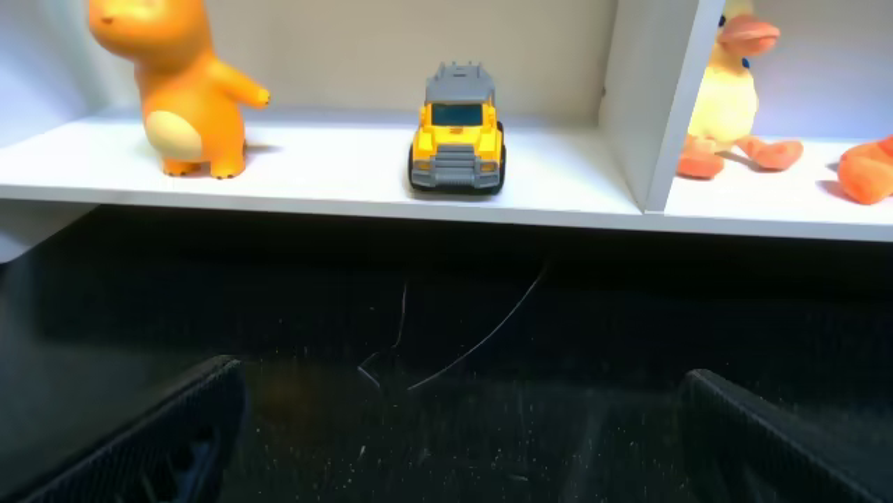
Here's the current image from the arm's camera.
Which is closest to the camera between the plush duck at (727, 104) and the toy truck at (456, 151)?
the toy truck
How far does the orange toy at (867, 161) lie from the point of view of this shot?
roughly 277 mm
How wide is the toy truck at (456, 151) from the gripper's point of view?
roughly 52 mm
